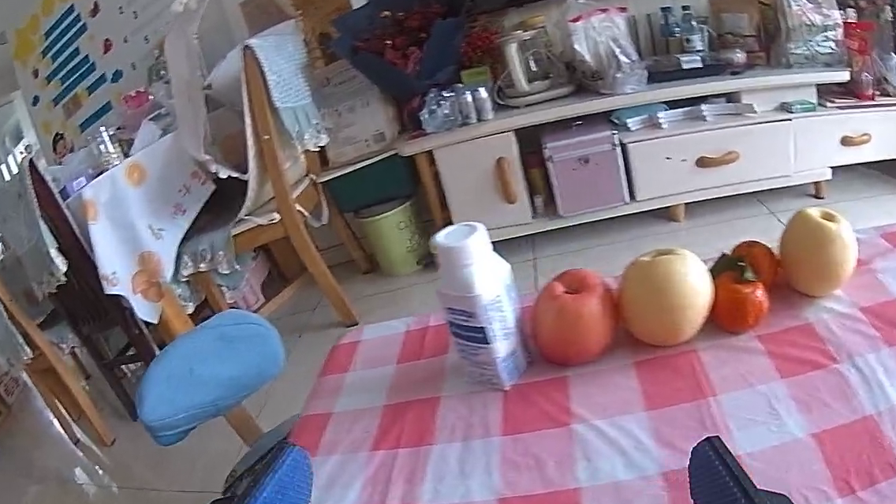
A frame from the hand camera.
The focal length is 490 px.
If this picture were projected onto a translucent screen, which side would the TV cabinet at [659, 161] be on for someone watching from behind it: left or right?
A) right B) left
B

To tow the TV cabinet at [659, 161] toward the nearer side edge of the picture, do you pull it right?
A) yes B) no
A

